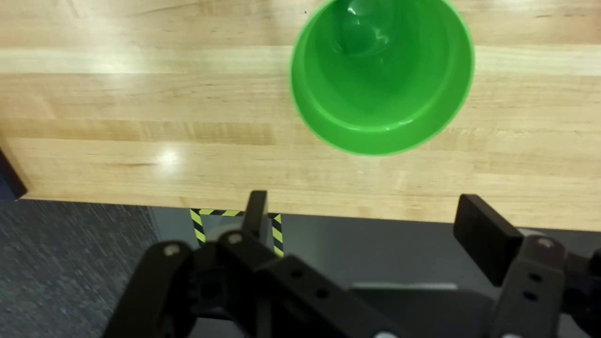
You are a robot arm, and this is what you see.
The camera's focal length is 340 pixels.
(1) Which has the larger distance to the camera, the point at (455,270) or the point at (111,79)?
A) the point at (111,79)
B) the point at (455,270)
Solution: B)
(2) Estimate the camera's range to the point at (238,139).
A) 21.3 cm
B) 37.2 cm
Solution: B)
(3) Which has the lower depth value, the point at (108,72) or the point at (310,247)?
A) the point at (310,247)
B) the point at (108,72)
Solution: B)
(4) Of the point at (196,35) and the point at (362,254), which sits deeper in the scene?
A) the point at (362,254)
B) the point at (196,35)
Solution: A)
